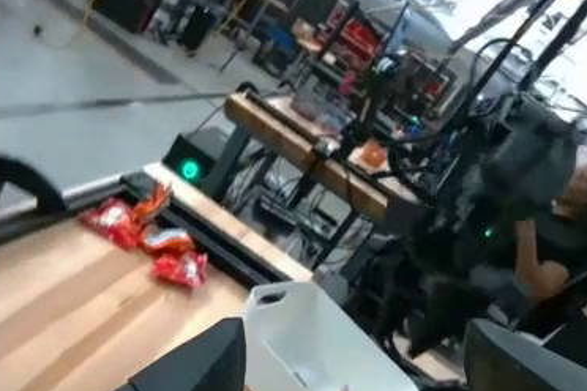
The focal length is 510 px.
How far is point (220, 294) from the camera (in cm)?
65.6
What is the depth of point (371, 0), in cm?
489.7
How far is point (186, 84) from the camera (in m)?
5.020
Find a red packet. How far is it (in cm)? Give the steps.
Pixel: (109, 219)
Opposite edges: (96, 208), (139, 237)
Apparent span = √((139 − 96)² + (237 − 208)²) = 52 px
Real span ≈ 6.6 cm
Distance = focal length × real span ÷ apparent span = 510 × 6.6 ÷ 52 = 64.7 cm
